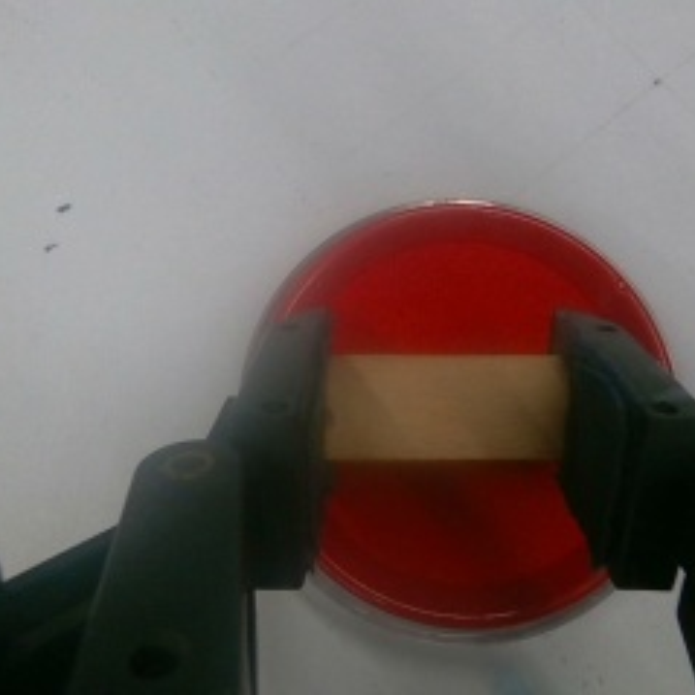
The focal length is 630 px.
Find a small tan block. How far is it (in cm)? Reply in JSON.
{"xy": [443, 405], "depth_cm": 8.4}
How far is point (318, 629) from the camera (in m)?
0.115
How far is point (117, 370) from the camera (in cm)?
12.5
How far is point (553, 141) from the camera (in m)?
0.139
